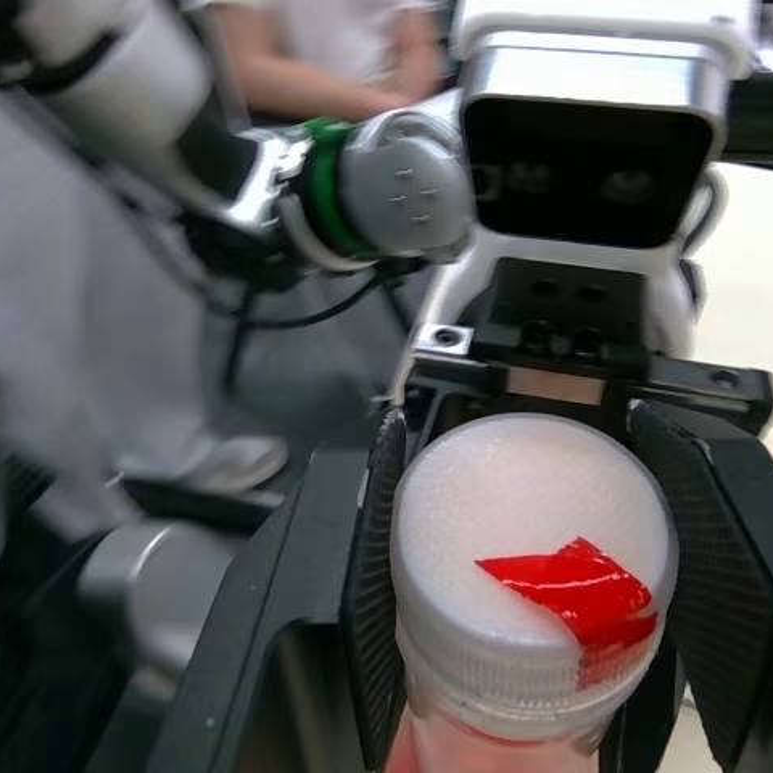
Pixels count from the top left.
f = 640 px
Question: Need depth of the white cap from the camera. Report lengths in cm. Return JSON.
Answer: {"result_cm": 8.2}

Question: For my lab report, what is the width of the white cap? Report lengths in cm. Return JSON.
Answer: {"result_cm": 3.3}

